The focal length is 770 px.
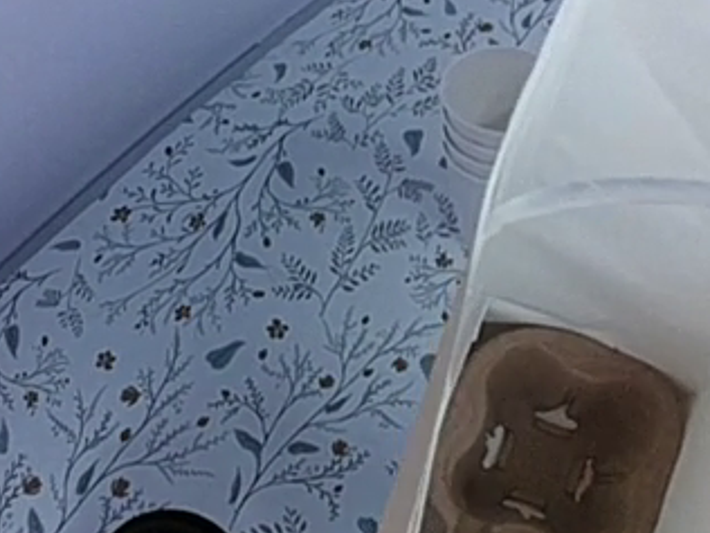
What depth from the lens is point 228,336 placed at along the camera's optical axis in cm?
59.3

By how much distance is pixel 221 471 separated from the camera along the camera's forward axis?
535mm

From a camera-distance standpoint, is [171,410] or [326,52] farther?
[326,52]

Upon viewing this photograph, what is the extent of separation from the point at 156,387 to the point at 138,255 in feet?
0.421

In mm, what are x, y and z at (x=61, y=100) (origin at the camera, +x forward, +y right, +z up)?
(627, -258, 141)

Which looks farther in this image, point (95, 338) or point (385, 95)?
point (385, 95)

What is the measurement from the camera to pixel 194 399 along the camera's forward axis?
56.7 cm

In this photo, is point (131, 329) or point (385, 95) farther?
point (385, 95)

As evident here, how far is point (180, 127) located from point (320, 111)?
0.449 feet

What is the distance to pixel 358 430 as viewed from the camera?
542 mm

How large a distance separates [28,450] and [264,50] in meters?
0.457

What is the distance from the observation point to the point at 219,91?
0.743m

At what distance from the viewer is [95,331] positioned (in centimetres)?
60.6

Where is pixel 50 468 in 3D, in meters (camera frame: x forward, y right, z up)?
(0.545, -0.233, -0.158)

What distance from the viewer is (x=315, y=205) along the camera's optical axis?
2.150 feet

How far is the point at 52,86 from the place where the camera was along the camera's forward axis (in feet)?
2.010

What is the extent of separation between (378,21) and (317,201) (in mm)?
242

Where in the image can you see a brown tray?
(556,500)
